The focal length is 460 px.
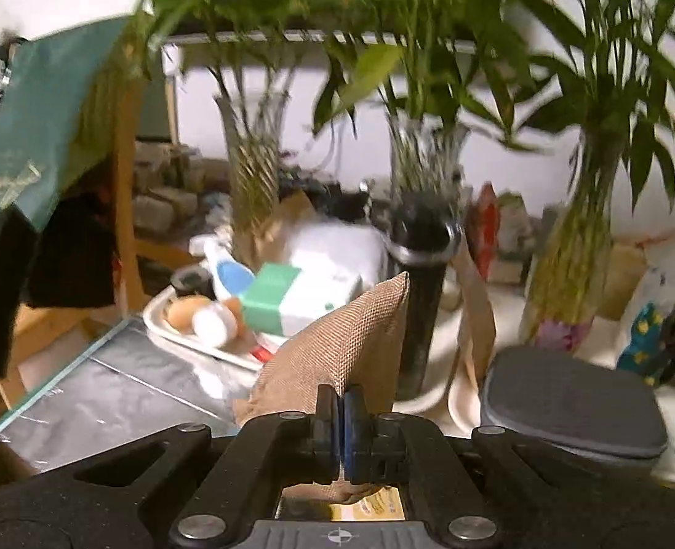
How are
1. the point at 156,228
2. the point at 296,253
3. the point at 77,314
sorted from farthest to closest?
the point at 156,228 > the point at 77,314 > the point at 296,253

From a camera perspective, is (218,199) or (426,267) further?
(218,199)

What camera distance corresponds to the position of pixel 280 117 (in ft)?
2.084

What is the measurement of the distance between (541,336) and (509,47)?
1.203ft

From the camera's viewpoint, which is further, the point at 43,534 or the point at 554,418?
the point at 554,418

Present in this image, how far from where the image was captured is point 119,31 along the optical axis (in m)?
0.724

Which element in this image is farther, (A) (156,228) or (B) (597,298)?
(A) (156,228)

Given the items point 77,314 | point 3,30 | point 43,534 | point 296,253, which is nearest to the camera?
point 43,534

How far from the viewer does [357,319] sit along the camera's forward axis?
0.446 feet

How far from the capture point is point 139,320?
0.643 meters

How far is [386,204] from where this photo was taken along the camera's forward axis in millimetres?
972

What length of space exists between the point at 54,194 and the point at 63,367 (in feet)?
0.977

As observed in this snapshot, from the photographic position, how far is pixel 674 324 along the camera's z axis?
429mm

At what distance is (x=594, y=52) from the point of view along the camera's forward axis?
44.7 cm

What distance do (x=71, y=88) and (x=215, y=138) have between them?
23.02 inches

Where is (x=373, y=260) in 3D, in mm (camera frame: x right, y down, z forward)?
(50, -20, 636)

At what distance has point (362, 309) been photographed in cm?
13.8

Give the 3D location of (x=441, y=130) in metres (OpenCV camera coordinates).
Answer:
(0.118, -0.164, 0.500)

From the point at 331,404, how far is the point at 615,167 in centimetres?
52.7

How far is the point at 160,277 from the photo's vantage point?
1.085 meters

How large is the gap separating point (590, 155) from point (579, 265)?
0.141 metres

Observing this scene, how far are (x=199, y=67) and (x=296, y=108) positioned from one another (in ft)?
1.149

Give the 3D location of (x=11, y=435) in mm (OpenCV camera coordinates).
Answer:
(-393, 190, 428)
